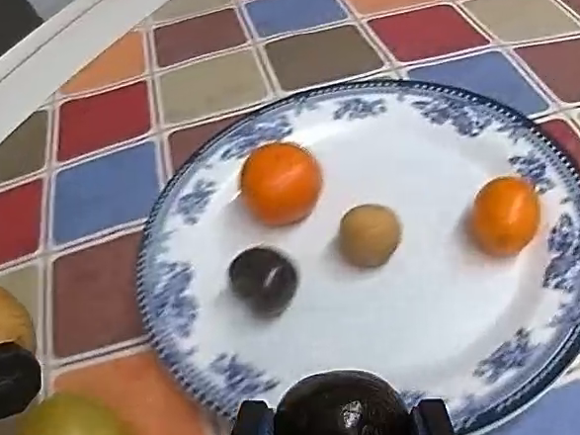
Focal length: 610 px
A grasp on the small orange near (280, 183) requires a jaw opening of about 3.8 cm.
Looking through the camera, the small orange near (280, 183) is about 27.5 cm away.
